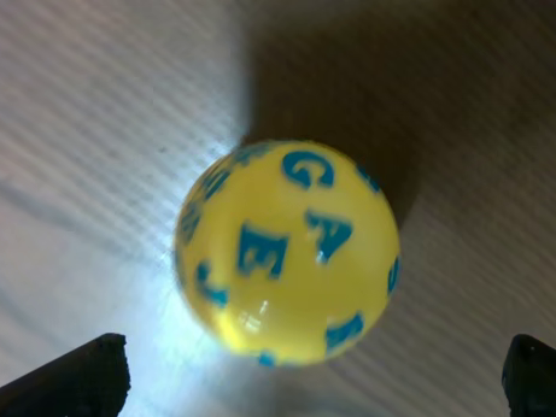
If I'm looking through this camera, how far away is the yellow ball? Answer in a sentence.
The camera sees the yellow ball at a depth of 8.9 centimeters.
Does the extended centerline of the gripper come within 1 centimeter of the yellow ball? Return a boolean.
False
